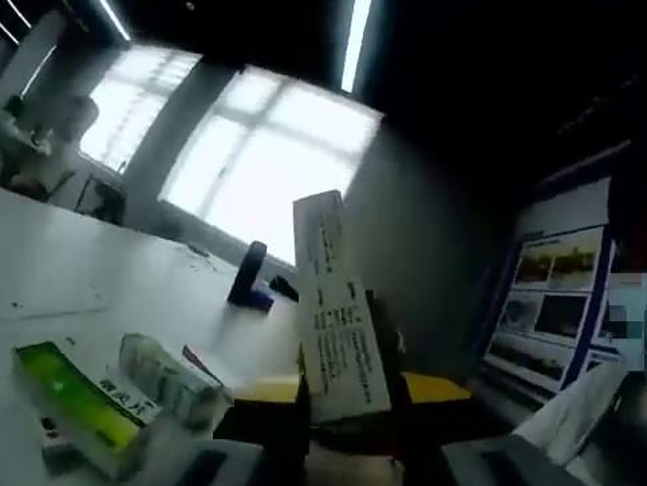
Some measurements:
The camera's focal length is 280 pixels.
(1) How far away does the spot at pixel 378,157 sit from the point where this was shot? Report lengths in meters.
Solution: Its depth is about 2.599 m.
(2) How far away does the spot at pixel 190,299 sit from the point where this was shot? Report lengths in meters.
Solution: Its depth is about 0.702 m.
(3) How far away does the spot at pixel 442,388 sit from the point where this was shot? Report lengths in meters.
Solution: Its depth is about 0.084 m.
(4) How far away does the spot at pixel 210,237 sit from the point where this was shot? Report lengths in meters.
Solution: Its depth is about 2.529 m.
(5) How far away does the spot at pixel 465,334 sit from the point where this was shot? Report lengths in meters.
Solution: Its depth is about 2.281 m.
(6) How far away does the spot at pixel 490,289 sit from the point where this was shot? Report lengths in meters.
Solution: Its depth is about 2.222 m.
